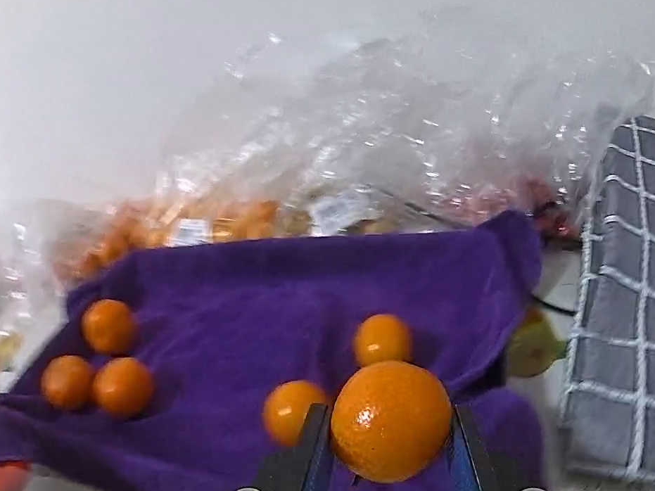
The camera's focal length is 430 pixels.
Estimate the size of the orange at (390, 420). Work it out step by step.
True size ~ 3.3 cm
Opposite edges: (362, 477), (417, 367)
Size in pixels = sqrt((417 - 362)**2 + (477 - 367)**2) = 123 px
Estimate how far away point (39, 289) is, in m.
0.359
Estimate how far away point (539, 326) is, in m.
0.268
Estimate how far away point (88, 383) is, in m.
0.246
